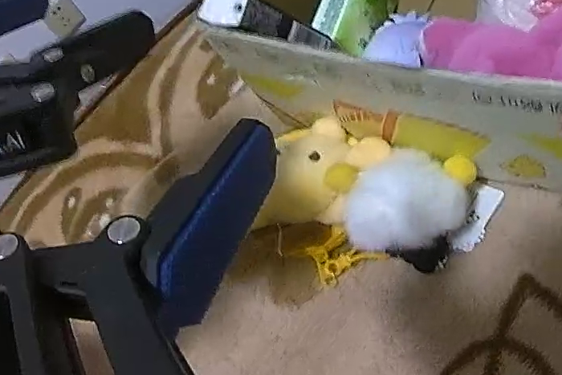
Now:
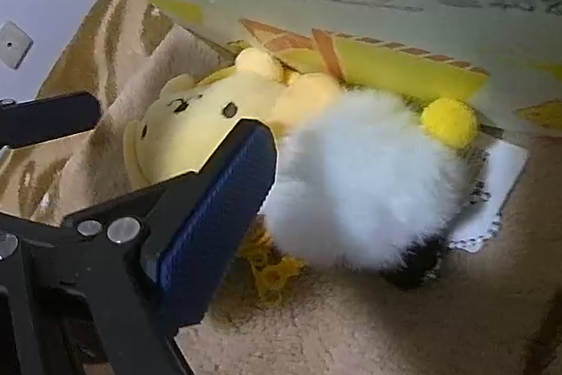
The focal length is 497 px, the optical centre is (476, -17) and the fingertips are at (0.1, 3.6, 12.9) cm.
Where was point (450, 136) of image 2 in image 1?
[462, 176]
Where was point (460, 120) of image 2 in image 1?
[467, 168]
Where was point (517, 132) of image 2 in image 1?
[497, 180]
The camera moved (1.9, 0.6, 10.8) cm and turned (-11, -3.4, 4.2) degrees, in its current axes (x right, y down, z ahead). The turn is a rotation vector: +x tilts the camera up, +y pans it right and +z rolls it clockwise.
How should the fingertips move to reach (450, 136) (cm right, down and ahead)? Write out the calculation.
Same point in image 1: (462, 176)
Lens distortion: too large to triangulate
Depth by eye ≈ 13.6 cm
Right of the camera = (x − centre x) × depth / focal length = (450 − 476) × 13.6 / 497 = -0.7 cm
Down from the camera = (y − centre y) × depth / focal length = (136 − (-17)) × 13.6 / 497 = 4.2 cm
Offset = (right, down, depth) − fingertips = (-0.7, 4.2, 13.6) − (0.1, 3.6, 12.9) = (-0.8, 0.6, 0.7) cm
Between the fingers? yes
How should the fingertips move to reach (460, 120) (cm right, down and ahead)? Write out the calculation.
Same point in image 1: (467, 168)
Lens distortion: too large to triangulate
Depth by eye ≈ 13.8 cm
Right of the camera = (x − centre x) × depth / focal length = (460 − 476) × 13.8 / 497 = -0.4 cm
Down from the camera = (y − centre y) × depth / focal length = (120 − (-17)) × 13.8 / 497 = 3.8 cm
Offset = (right, down, depth) − fingertips = (-0.4, 3.8, 13.8) − (0.1, 3.6, 12.9) = (-0.5, 0.2, 0.9) cm
Between the fingers? maybe
